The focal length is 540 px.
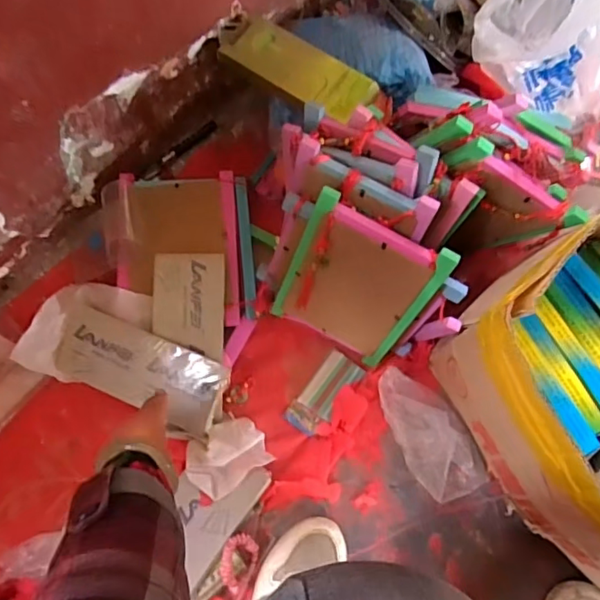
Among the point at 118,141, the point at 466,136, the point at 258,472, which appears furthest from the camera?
the point at 118,141

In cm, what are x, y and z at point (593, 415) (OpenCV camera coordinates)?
(29.6, 11.7, 54.8)

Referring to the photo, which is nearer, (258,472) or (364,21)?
(258,472)

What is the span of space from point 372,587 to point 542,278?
0.32 metres

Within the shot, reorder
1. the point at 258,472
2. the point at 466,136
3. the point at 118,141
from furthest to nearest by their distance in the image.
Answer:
the point at 118,141 → the point at 258,472 → the point at 466,136

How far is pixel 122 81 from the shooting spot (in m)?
0.64

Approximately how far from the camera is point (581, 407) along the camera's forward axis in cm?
55.1

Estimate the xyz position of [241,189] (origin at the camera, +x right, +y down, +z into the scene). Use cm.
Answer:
(-8.1, -15.5, 75.8)

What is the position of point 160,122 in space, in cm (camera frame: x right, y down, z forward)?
(-19.2, -24.4, 74.7)

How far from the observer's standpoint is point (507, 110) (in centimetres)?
55.4

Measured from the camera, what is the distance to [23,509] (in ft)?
2.13

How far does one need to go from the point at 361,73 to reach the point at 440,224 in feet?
0.78

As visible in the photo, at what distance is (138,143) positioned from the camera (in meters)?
0.74

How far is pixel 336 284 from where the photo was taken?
64.0 centimetres

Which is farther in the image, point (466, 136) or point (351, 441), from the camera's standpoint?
point (351, 441)

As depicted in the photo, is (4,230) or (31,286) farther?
(31,286)

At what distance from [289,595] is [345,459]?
0.43 metres

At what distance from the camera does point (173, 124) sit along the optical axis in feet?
2.54

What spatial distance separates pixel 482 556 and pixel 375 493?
14.4cm

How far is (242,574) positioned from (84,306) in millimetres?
372

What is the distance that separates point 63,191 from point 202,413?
1.099ft

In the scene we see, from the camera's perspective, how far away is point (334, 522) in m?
0.65

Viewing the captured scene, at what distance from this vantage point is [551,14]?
0.79 m
